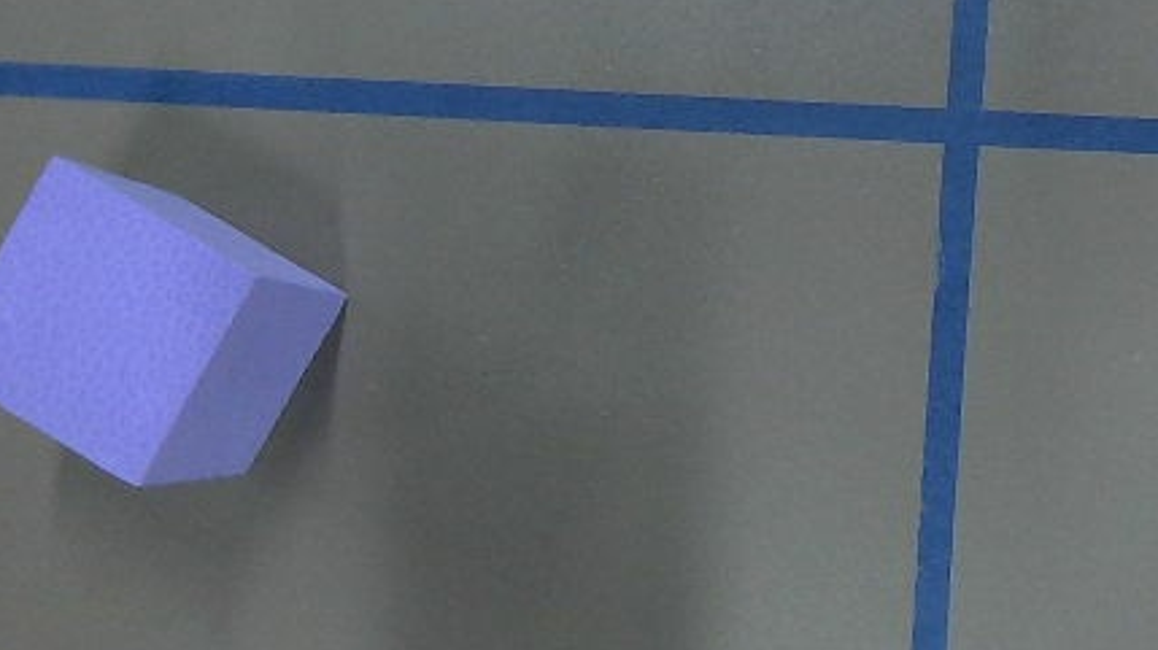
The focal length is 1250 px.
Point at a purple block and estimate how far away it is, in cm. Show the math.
Position in the image: (130, 325)
Endpoints: (0, 250), (280, 413)
Size in pixels = sqrt((280 - 0)^2 + (413 - 250)^2) = 324 px
Physical size ≈ 8.1 cm
Distance = focal length * physical size / size in pixels = 1250 * 8.1 / 324 = 31.2 cm
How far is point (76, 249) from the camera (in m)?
0.31
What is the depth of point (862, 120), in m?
0.36
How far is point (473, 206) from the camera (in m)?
0.36
